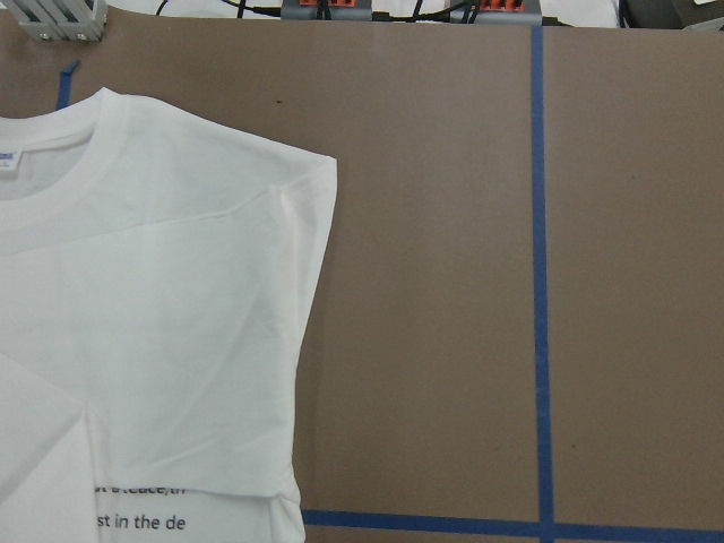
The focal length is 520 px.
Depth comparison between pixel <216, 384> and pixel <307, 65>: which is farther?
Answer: pixel <307, 65>
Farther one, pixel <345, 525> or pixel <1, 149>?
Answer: pixel <1, 149>
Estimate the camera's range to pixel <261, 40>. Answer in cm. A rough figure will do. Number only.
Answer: 45
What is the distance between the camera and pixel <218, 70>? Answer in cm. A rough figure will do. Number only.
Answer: 45
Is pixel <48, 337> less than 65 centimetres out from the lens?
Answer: yep
